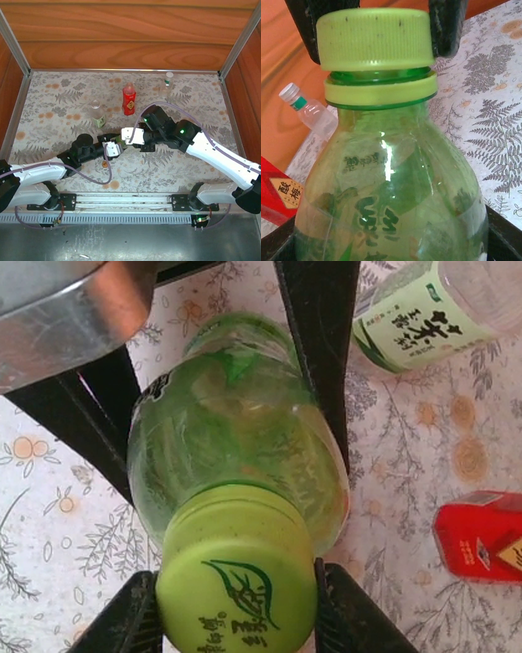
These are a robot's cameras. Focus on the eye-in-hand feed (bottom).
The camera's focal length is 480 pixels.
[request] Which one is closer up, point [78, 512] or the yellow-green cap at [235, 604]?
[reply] The yellow-green cap at [235, 604].
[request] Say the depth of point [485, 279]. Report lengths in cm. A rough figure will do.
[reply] 25 cm.
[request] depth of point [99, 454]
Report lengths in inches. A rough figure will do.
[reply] 5 in.
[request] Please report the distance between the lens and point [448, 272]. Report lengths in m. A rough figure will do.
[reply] 0.26 m.
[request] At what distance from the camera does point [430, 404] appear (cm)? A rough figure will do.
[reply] 40 cm.
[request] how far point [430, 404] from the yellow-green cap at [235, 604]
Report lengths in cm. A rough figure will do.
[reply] 36 cm.
